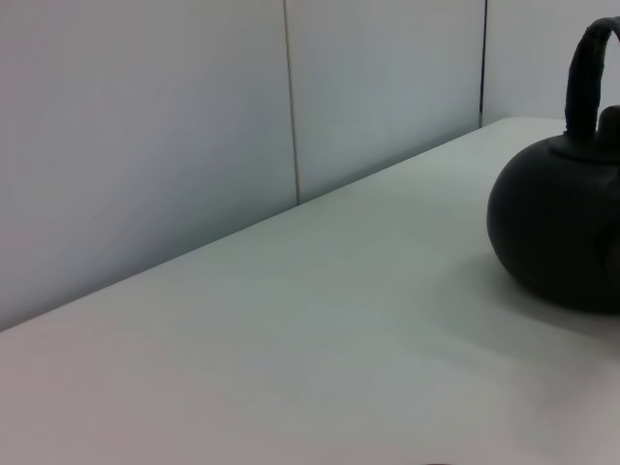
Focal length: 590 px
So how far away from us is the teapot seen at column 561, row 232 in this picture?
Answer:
0.307 meters
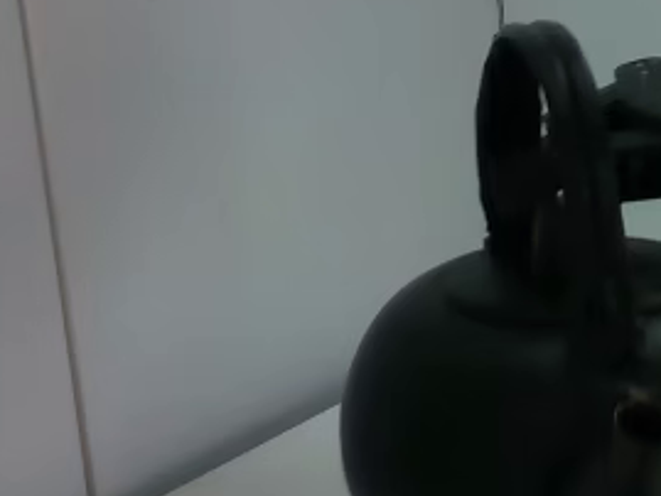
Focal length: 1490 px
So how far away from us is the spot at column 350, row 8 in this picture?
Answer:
0.793 meters
